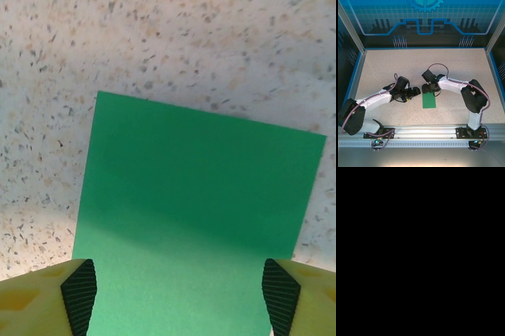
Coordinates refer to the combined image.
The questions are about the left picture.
From where this photo was taken, how far away is the paper near [195, 211], in mm? No need to be exact. Say it as you would aloud. Answer: One hundred nineteen millimetres.
What's the z-distance of the surface at [194, 116] from the camera, in mm? No need to be exact. Say it as you would aloud. Answer: One hundred fifteen millimetres.
What is the range offset of the surface at [204, 48] behind the surface at [35, 290], in mm? No need to be exact. Say it as you would aloud. Answer: Forty-two millimetres.
Estimate the camera's range to the surface at [53, 311]. Answer in mm. No need to be exact. Say it as you would aloud. Answer: Sixty-four millimetres.
Could you work out the distance between the surface at [166, 81] and the paper near [195, 211], in mm? No need to be exact. Say it as you would aloud. Answer: Fifty-seven millimetres.
Give me the range from the camera to the surface at [232, 52]. Answer in mm. No need to be exact. Say it as you would aloud. Answer: One hundred nine millimetres.
Estimate depth: the surface at [32, 76]. Answer in mm. No need to be exact. Say it as you would aloud. Answer: One hundred twenty-four millimetres.
Give me the range from the camera to the surface at [166, 81]. Answer in mm. No need to be exact. Say it as you would aloud. Answer: One hundred fifteen millimetres.
